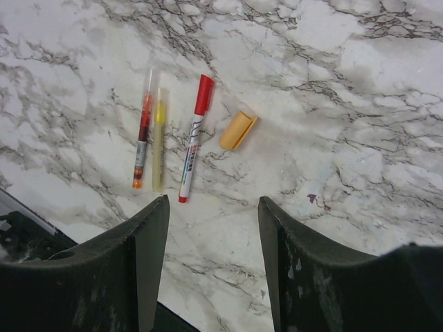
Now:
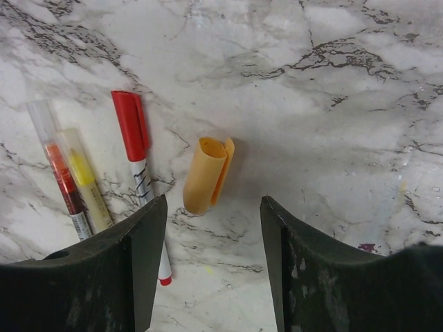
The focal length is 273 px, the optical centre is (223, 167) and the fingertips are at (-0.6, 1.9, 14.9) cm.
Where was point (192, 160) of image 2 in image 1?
[229, 124]
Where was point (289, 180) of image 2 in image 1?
[279, 146]
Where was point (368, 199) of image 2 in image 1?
[318, 166]
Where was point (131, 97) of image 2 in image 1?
[210, 81]
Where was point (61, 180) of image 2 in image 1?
[144, 117]
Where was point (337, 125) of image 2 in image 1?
[310, 121]
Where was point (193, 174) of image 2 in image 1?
[228, 131]
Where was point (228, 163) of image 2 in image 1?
[248, 129]
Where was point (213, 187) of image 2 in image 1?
[236, 141]
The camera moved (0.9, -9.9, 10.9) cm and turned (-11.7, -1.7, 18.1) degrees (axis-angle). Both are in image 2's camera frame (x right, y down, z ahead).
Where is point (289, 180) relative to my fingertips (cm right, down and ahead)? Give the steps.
Match in image 1: (279, 146)
Lens distortion: small
With the camera's turn undone = (279, 146) rotated by (11.7, 1.7, -18.1) degrees = (271, 70)
Disparity in y = 70 - 180 = -110 px
Pixels from centre = 70 - 167 = -97 px
Depth = (focal length * move down - pixels from centre * move ahead) / disparity = (273 * (-9.9) - (-97) * 10.9) / (-110) = (-2702.7 - (-1057.3)) / (-110) = -1645.4 / (-110) = 15.0 cm
Right of the camera = (x - centre x) * depth / focal length = (289 - 223) * 15.0 / 273 = 3.6 cm
Down from the camera = (y - centre y) * depth / focal length = (180 - 167) * 15.0 / 273 = 0.7 cm
Offset = (right, down, depth) - fingertips = (3.6, 0.7, 15.0) - (-0.6, 1.9, 14.9) = (4.2, -1.2, 0.1) cm
Between the fingers? maybe
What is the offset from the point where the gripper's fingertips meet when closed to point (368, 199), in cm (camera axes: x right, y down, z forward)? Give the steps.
Match in image 1: (318, 166)
Lens distortion: small
With the camera's turn undone = (318, 166) rotated by (11.7, 1.7, -18.1) degrees = (316, 78)
Disparity in y = 78 - 199 = -121 px
Pixels from centre = 78 - 167 = -89 px
Depth = (focal length * move down - pixels from centre * move ahead) / disparity = (273 * (-9.9) - (-89) * 10.9) / (-121) = (-2702.7 - (-970.1)) / (-121) = -1732.6 / (-121) = 14.3 cm
Right of the camera = (x - centre x) * depth / focal length = (368 - 223) * 14.3 / 273 = 7.6 cm
Down from the camera = (y - centre y) * depth / focal length = (199 - 167) * 14.3 / 273 = 1.7 cm
Offset = (right, down, depth) - fingertips = (7.6, 1.7, 14.3) - (-0.6, 1.9, 14.9) = (8.2, -0.2, -0.6) cm
Between the fingers? no
